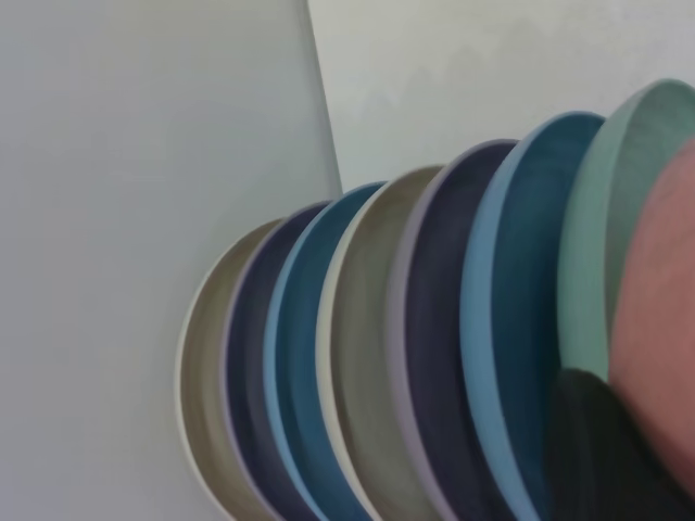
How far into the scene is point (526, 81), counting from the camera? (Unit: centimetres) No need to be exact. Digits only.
41
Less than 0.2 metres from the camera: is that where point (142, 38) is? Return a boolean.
false
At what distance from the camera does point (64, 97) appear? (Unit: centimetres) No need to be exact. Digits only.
42
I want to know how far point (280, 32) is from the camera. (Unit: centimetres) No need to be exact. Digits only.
56
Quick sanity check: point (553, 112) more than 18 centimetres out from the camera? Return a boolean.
true
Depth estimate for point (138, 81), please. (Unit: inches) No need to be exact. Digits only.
18
